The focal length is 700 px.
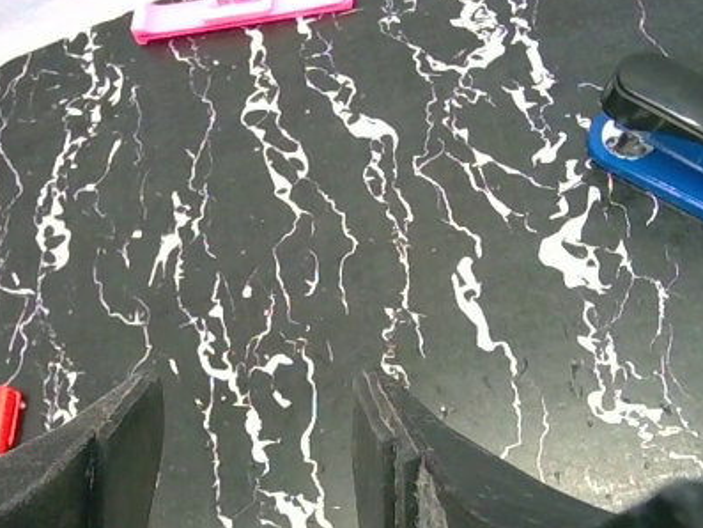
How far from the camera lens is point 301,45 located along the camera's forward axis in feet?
1.515

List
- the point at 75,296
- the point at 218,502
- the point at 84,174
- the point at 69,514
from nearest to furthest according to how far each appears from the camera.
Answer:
the point at 69,514 < the point at 218,502 < the point at 75,296 < the point at 84,174

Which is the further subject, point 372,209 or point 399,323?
point 372,209

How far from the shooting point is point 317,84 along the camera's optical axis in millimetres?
445

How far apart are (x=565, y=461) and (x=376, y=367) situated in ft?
0.328

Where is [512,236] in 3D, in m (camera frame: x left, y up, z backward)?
(-0.083, 0.014, -0.371)

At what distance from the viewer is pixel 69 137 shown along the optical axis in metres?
0.481

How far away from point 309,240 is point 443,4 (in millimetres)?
174

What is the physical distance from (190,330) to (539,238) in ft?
0.645

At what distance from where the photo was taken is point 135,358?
394 millimetres

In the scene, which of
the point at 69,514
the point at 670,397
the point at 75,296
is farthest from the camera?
the point at 75,296

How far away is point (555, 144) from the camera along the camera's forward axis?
1.271 ft

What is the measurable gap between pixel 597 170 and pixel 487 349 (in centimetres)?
11.2

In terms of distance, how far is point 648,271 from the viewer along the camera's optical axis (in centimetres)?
34.7

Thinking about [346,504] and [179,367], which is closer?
[346,504]

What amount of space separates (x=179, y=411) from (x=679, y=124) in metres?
0.280

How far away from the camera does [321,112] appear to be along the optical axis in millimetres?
435

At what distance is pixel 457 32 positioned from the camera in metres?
0.435

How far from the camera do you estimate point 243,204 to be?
42.1cm

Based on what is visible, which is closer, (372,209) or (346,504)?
(346,504)

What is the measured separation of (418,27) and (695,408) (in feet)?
0.884

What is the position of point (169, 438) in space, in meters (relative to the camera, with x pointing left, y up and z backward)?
(0.099, -0.095, -0.368)

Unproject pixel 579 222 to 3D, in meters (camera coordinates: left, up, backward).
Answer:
(-0.115, 0.021, -0.366)
